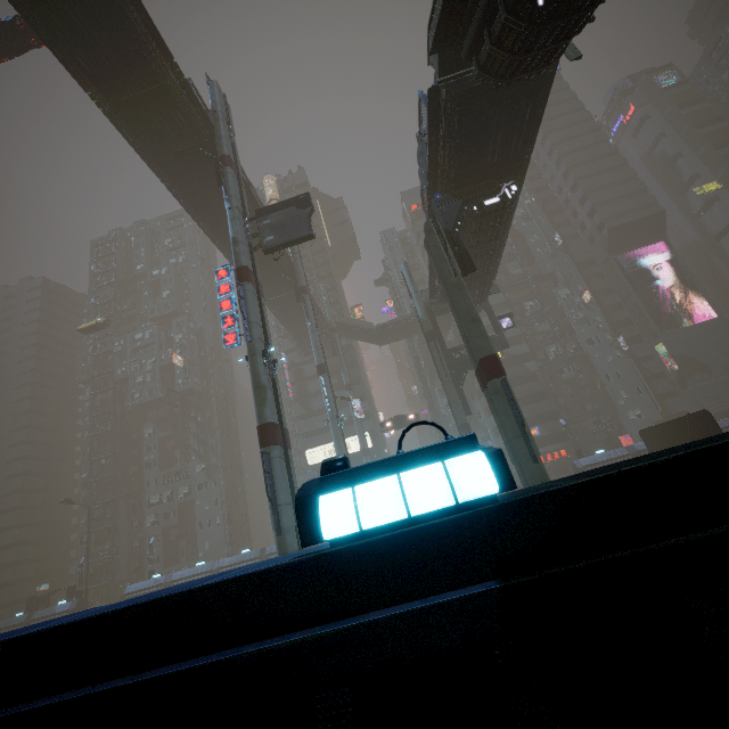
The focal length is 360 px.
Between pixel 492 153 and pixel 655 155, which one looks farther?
pixel 655 155

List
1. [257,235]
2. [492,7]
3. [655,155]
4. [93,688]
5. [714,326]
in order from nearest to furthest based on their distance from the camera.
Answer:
1. [93,688]
2. [492,7]
3. [257,235]
4. [714,326]
5. [655,155]

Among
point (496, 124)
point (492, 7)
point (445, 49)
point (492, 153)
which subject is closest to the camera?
point (492, 7)

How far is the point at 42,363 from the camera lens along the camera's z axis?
252 feet

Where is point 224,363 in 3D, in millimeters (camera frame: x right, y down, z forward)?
(-28567, -117, 74625)

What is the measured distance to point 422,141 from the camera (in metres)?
20.9

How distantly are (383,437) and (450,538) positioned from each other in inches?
2608

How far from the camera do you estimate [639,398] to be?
52.1 meters

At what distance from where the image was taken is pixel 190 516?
62188 millimetres

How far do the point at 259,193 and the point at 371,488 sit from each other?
285 feet

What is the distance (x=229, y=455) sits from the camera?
2660 inches

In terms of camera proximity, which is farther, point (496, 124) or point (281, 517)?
point (496, 124)

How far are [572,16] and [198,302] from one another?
74.1 meters

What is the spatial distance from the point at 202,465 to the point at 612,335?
68990 millimetres

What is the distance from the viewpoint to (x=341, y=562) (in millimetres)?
2127

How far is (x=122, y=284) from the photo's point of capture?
3083 inches

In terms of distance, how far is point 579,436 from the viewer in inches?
2035

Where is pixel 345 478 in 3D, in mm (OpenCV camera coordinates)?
(-118, 720, 2291)

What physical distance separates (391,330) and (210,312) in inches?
1799

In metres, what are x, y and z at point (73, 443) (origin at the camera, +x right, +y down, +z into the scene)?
(-62.58, 17.02, 78.38)

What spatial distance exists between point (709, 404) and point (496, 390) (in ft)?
174

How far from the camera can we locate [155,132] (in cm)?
2481

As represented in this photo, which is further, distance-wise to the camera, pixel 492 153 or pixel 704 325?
pixel 704 325
